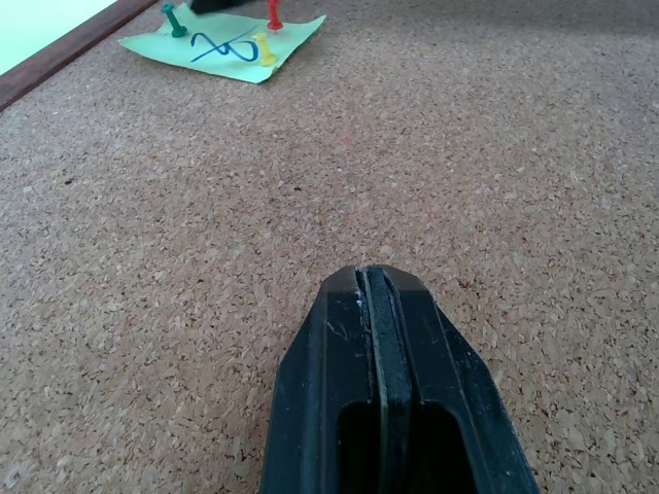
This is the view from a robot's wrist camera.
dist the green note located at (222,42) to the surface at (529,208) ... 15.7 centimetres.
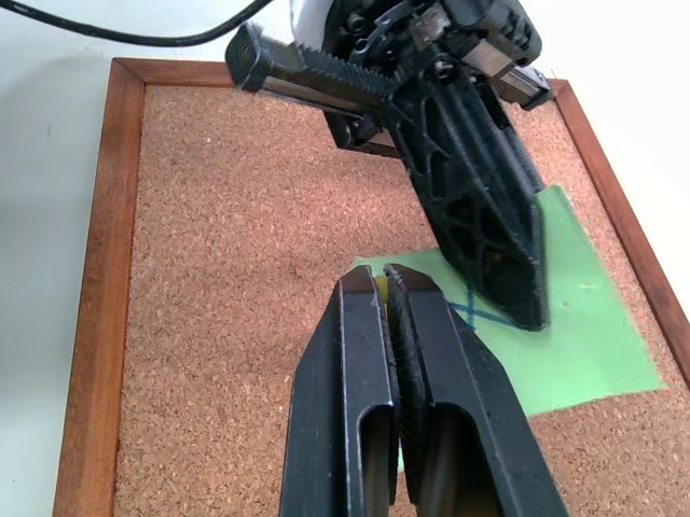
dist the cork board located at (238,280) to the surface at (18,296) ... 9.5 centimetres.
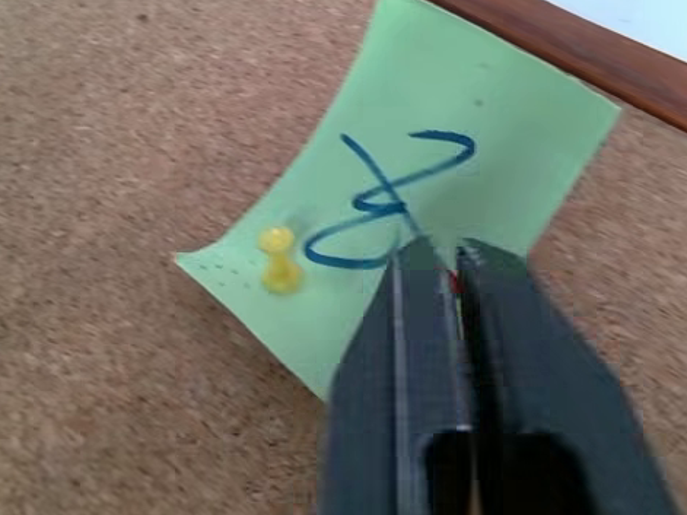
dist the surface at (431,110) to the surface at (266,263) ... 5.4 centimetres.
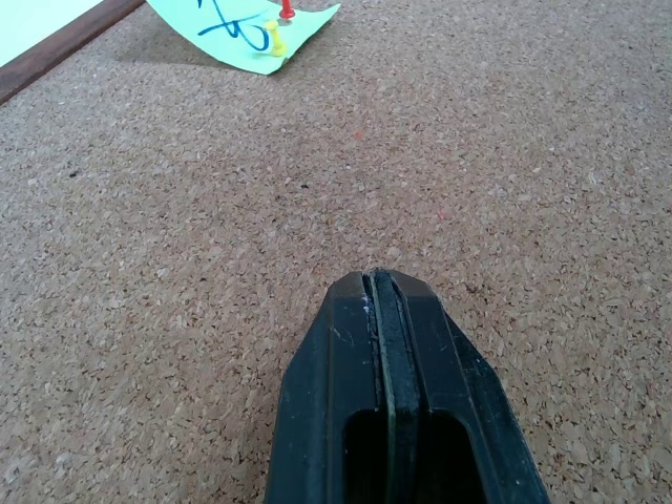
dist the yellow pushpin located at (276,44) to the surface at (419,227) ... 11.3 centimetres.
